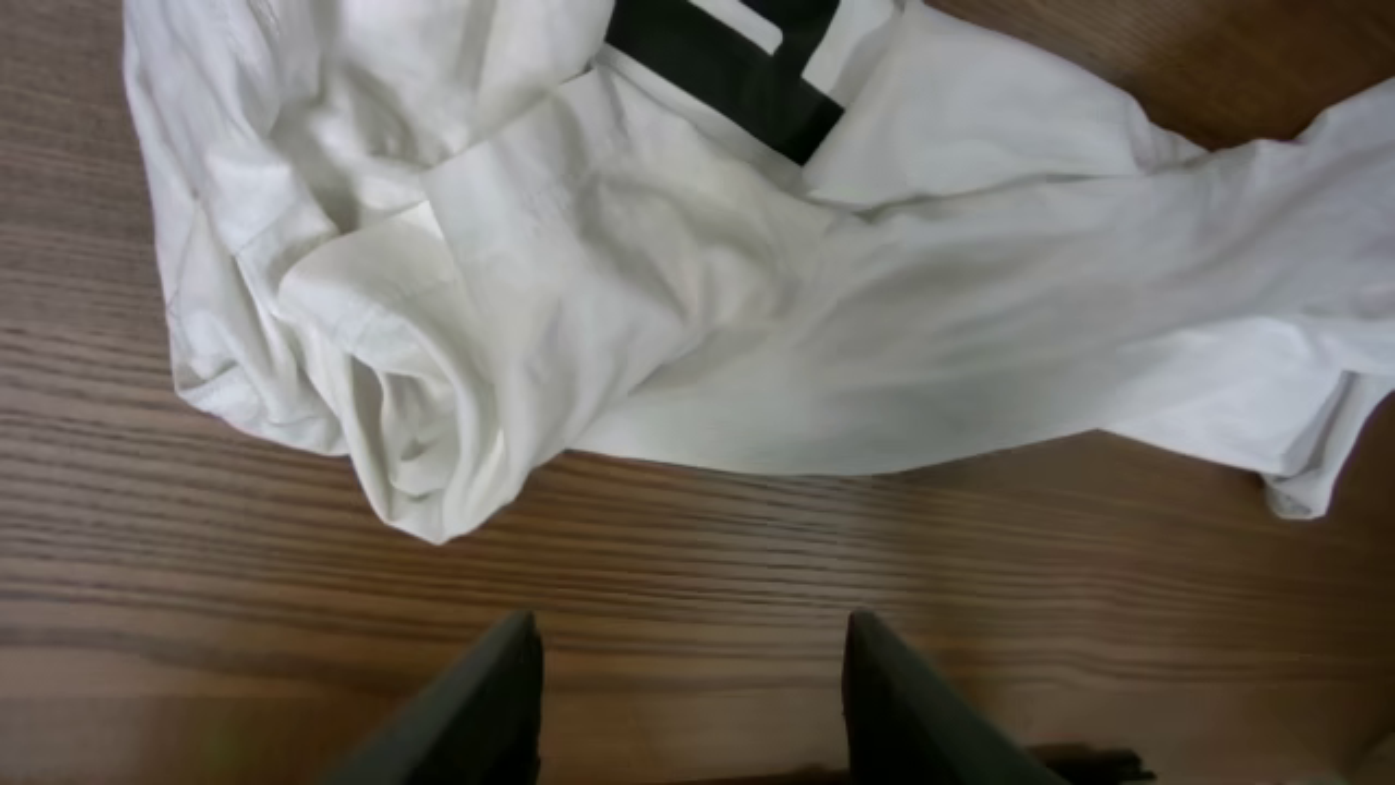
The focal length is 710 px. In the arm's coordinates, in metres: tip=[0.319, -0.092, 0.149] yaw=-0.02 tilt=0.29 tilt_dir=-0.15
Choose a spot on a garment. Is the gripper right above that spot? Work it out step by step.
Garment: pixel (511, 262)
Where the gripper would land: (580, 337)
Error right in the picture: about -0.015 m
Error up in the picture: about 0.024 m
Picture right, in the arm's axes = (cos(yaw), sin(yaw)) = (cos(-0.02), sin(-0.02)) = (1.000, -0.020)
Picture up, in the arm's axes = (-sin(yaw), cos(yaw)) = (0.020, 1.000)
Move = error right * picture right + error up * picture up = -0.015 * (1.000, -0.020) + 0.024 * (0.020, 1.000) = (-0.015, 0.024) m
Target = tip + move = (0.319, -0.092) + (-0.015, 0.024) = (0.304, -0.068) m
Length of the move = sqrt((-0.015)^2 + 0.024^2) = 0.028 m
Lined up (within 0.02 m)? 0.028 >= 0.02, so no
